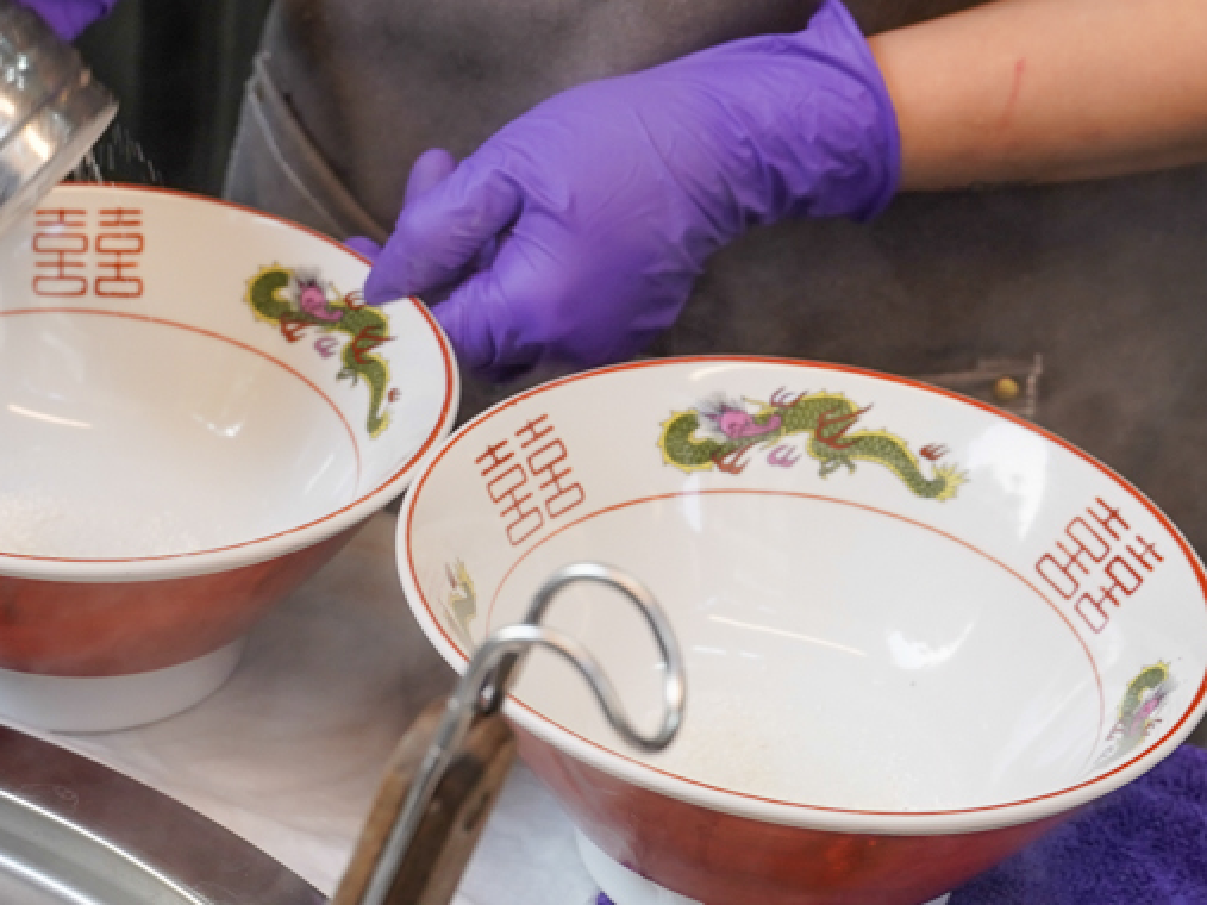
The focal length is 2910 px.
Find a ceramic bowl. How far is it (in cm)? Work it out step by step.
Pixel: (817, 639)
Endpoints: (396, 539), (1196, 718)
Apparent size = √((1196 − 396)² + (718 − 539)²) = 820 px
Actual size ≈ 22.2 cm
Distance = focal length × actual size ÷ apparent size = 2910 × 22.2 ÷ 820 = 78.8 cm
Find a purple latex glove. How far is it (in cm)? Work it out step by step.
Pixel: (636, 196)
Endpoints: (370, 301), (879, 82)
Apparent size = √((879 − 370)² + (301 − 82)²) = 554 px
Actual size ≈ 16.4 cm
Distance = focal length × actual size ÷ apparent size = 2910 × 16.4 ÷ 554 = 86.1 cm
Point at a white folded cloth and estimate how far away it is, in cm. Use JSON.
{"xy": [215, 753], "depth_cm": 78.2}
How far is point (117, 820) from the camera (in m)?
0.71
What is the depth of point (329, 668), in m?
0.82
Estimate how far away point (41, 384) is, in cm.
87.9
